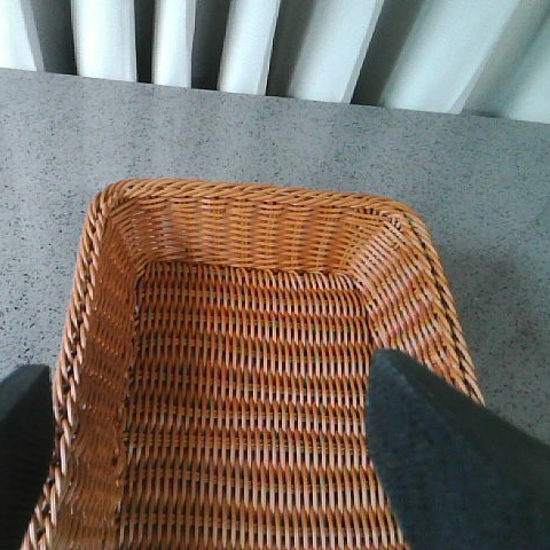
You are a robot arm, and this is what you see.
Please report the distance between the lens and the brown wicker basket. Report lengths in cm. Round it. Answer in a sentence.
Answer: The range from the camera to the brown wicker basket is 37 centimeters.
